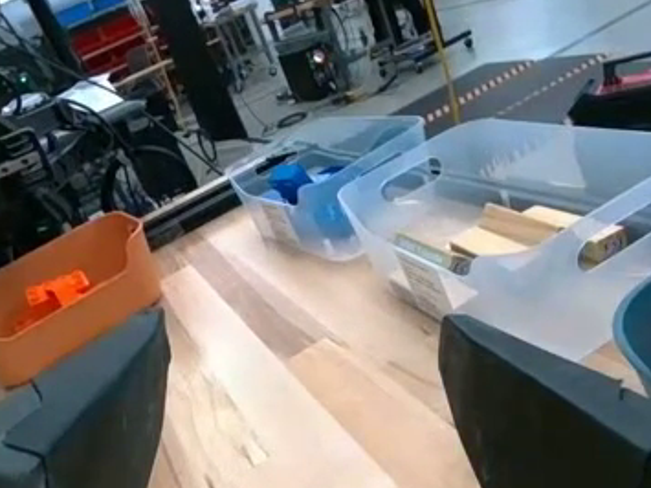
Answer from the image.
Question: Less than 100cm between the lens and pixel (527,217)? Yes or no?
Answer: yes

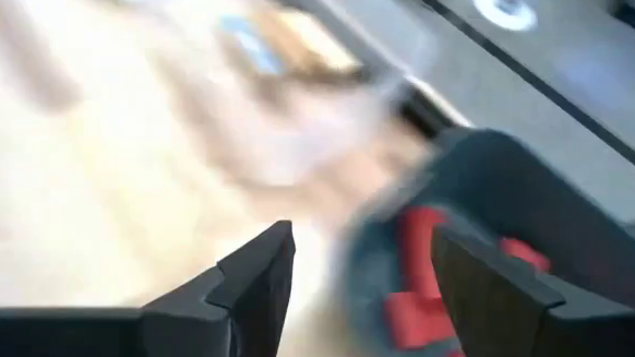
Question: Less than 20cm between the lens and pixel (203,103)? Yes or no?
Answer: no

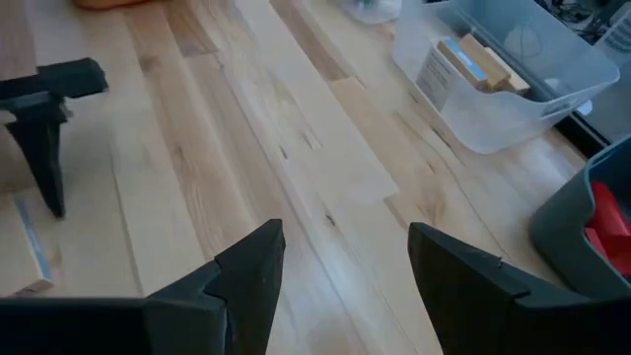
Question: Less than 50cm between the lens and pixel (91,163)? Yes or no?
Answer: yes

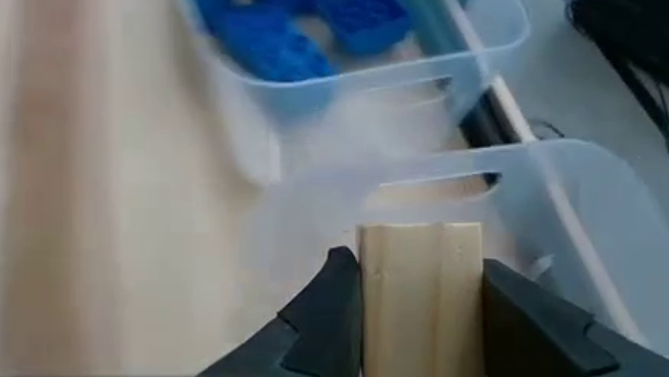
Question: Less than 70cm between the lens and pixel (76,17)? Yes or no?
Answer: yes

